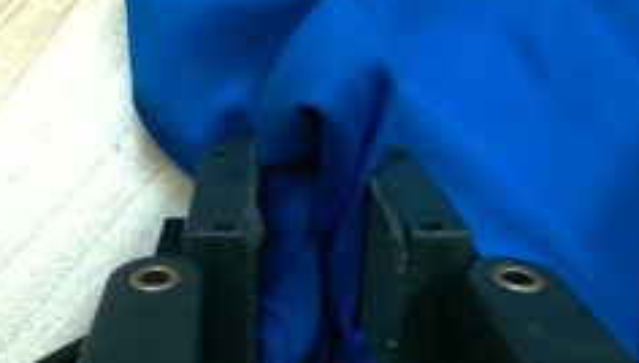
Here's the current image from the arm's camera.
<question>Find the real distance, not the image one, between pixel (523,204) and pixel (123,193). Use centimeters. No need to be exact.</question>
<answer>about 7 centimeters</answer>
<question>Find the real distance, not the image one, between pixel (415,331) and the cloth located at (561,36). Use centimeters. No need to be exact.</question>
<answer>about 9 centimeters</answer>
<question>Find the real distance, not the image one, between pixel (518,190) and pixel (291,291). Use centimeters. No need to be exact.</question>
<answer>about 5 centimeters</answer>
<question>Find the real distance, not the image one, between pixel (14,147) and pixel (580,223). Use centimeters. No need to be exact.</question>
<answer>about 11 centimeters</answer>
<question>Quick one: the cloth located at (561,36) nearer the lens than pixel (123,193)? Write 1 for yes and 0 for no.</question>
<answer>0</answer>
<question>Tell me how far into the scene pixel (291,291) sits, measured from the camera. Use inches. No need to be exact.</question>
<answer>about 4 inches</answer>
